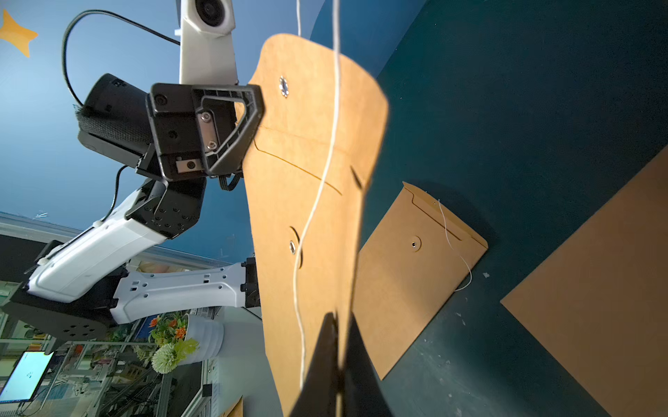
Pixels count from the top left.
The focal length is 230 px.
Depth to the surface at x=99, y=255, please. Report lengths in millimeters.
300 mm
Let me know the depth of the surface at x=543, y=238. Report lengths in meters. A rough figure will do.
0.27 m
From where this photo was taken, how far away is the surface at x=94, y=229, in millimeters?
299 mm
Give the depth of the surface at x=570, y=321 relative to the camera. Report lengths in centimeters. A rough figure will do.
23 cm
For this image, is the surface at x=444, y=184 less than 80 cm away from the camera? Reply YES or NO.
YES
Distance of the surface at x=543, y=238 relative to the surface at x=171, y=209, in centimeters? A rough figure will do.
43 cm
